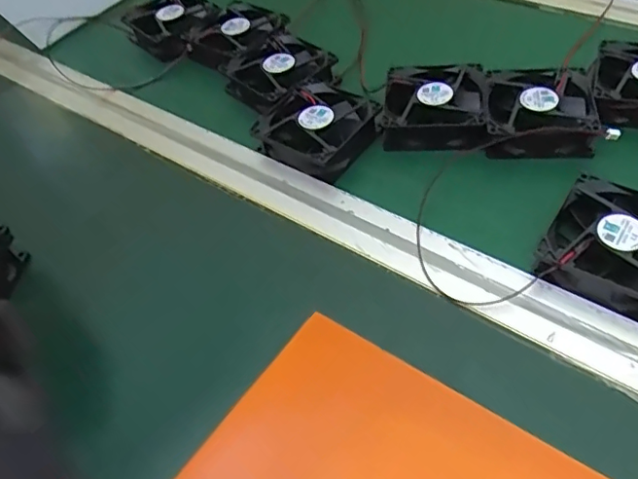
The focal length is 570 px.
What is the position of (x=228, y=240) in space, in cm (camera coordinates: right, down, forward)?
(-9.5, 0.2, 60.6)

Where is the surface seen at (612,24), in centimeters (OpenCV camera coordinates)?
(26.6, -19.5, 49.8)

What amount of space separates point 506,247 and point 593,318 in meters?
0.14

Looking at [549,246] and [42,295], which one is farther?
[42,295]

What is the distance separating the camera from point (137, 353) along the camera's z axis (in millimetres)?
611

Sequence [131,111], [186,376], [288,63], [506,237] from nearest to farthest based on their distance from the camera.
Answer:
[506,237] < [288,63] < [131,111] < [186,376]

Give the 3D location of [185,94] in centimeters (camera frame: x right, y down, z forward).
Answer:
(-13.7, -14.8, 59.4)

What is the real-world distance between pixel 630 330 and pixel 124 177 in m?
0.44

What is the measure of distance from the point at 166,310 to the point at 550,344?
1.333 feet

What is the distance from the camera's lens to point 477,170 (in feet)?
1.45

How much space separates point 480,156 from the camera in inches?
17.24

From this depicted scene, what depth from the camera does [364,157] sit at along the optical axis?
0.45 m

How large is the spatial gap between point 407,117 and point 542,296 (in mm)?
177

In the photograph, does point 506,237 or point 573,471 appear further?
point 506,237

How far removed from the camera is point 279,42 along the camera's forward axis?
0.52 metres

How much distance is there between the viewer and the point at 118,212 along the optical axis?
0.51m

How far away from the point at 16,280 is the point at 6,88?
0.25 meters

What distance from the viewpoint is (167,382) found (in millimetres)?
659

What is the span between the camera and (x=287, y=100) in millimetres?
478

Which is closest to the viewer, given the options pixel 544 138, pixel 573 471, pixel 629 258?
pixel 573 471

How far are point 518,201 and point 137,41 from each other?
42.0 centimetres

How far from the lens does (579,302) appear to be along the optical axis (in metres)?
0.33

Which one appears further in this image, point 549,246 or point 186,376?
point 186,376
